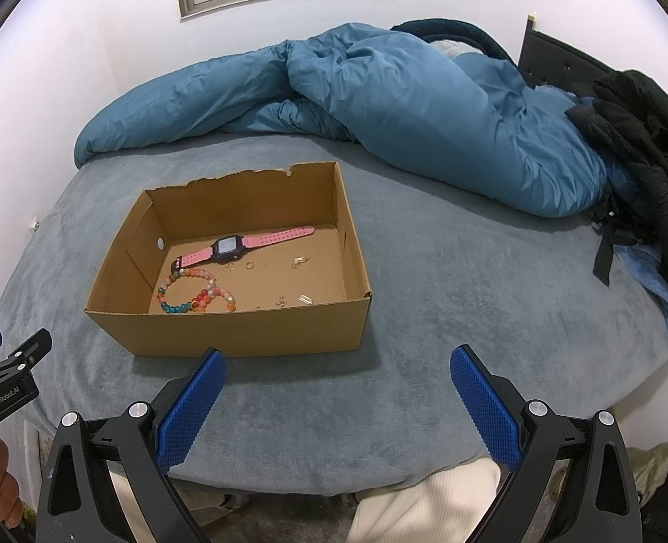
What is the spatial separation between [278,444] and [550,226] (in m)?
0.604

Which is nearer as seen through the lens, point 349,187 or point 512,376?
point 512,376

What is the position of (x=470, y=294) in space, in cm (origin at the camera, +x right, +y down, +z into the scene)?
(19.1, 3.2, 35.7)

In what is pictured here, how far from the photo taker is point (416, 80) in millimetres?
374

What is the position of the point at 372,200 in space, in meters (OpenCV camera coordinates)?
(0.068, -0.125, 0.482)

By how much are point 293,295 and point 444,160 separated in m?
0.341

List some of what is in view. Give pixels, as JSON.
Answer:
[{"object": "dark headboard", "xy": [560, 52]}]

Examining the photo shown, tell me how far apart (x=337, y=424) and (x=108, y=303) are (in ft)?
0.961

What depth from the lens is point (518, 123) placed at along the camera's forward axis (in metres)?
0.530

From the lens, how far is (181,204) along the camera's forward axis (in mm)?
370

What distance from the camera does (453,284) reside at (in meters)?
0.368

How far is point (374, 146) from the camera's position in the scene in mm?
504

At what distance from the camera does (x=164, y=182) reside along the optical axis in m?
0.550

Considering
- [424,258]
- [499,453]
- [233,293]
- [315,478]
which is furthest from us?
[424,258]

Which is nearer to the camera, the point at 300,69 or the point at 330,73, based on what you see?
the point at 330,73

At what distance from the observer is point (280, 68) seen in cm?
55.8

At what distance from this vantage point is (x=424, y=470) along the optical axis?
0.223 meters

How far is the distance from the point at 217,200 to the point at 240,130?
0.411 m
